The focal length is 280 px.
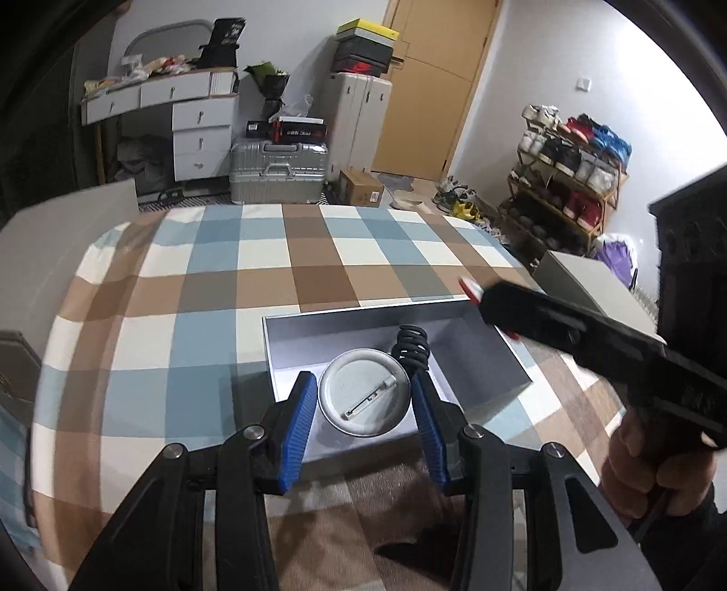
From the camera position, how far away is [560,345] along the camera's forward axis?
3.18 inches

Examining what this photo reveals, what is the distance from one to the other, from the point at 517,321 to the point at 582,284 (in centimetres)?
44.4

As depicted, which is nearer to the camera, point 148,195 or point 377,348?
point 377,348

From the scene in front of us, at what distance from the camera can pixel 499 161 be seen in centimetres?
171.7

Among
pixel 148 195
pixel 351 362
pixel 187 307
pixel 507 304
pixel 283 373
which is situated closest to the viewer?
pixel 507 304

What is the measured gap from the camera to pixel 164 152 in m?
1.140

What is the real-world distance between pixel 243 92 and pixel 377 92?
2.749 ft

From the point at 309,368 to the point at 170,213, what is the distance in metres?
0.340

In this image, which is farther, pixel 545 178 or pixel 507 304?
pixel 545 178

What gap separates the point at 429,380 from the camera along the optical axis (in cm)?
10.8

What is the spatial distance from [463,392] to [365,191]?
4.174 ft

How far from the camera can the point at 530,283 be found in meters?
0.426

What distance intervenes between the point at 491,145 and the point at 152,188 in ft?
7.763

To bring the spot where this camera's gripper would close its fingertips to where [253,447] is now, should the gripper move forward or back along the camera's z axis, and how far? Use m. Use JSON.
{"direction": "back", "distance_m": 0.061}

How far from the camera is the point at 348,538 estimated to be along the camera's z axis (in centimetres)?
13.6

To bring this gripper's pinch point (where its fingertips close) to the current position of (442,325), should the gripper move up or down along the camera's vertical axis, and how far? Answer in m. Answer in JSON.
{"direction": "up", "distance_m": 0.022}

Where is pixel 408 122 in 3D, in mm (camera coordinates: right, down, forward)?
(339, -1444, 1777)

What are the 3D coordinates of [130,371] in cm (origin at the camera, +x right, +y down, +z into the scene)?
(-19.9, 5.1, 17.2)

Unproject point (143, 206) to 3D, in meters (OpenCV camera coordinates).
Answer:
(-1.241, -0.586, 1.127)

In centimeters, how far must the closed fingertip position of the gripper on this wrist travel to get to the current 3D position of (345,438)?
7.7

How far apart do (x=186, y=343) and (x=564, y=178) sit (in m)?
1.740

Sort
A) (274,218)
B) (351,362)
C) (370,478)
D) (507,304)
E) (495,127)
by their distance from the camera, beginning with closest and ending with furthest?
(507,304) → (351,362) → (370,478) → (274,218) → (495,127)

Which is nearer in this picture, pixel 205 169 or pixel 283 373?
pixel 283 373

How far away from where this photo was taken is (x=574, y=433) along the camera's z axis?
0.728 feet

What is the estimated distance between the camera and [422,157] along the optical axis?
2.035 meters

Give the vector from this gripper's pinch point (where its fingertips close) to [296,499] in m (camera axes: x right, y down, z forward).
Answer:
(-0.044, 0.088, 0.018)

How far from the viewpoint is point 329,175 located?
1437 millimetres
